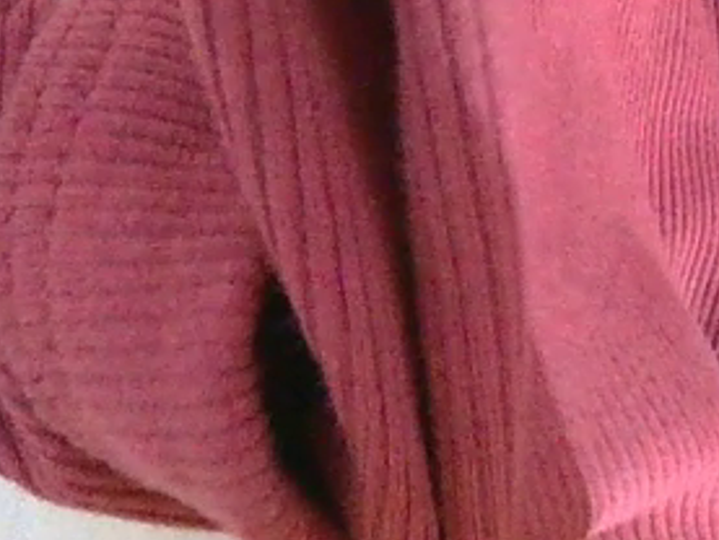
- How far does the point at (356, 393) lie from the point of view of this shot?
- 2.6 inches
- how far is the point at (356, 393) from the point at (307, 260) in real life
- 0.4 inches
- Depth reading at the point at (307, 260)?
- 2.6 inches
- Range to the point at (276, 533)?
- 2.9 inches
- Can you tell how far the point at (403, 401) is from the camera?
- 2.7 inches
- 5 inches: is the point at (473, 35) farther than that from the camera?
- no
